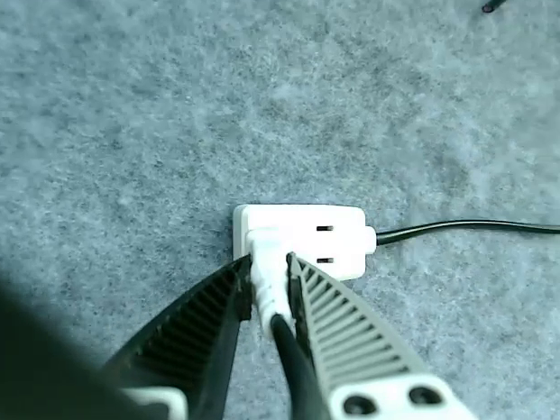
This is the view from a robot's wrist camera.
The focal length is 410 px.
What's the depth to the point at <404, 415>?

Around 0.069m.

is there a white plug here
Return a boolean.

True

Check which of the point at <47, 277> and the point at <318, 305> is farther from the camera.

The point at <47, 277>.

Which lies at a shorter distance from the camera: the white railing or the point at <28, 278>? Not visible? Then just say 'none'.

none

